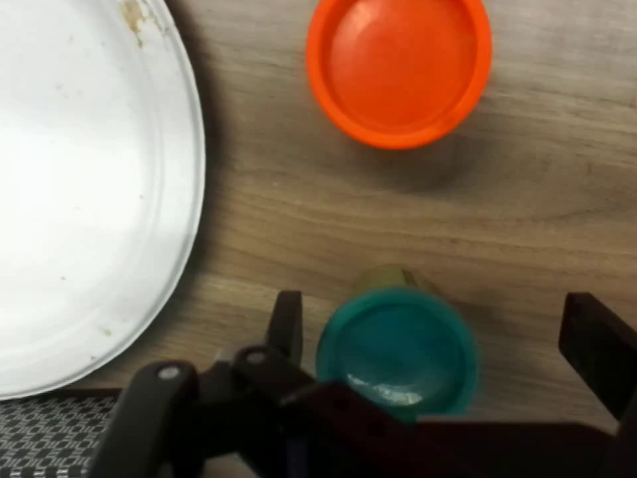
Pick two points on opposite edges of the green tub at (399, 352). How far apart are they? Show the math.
Actual size: about 4.9 cm
Edges: (334, 312), (478, 380)
Size in the image = sqrt((478 - 334)^2 + (380 - 312)^2) = 159 px
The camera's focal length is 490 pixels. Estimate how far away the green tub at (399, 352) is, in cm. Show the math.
Distance = focal length * actual size / size in the image = 490 * 4.9 / 159 = 15.1 cm
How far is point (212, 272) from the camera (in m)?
0.210
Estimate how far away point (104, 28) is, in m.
0.188
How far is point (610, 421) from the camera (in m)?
0.207
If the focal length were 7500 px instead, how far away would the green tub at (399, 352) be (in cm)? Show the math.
Distance = focal length * actual size / size in the image = 7500 * 4.9 / 159 = 231.1 cm
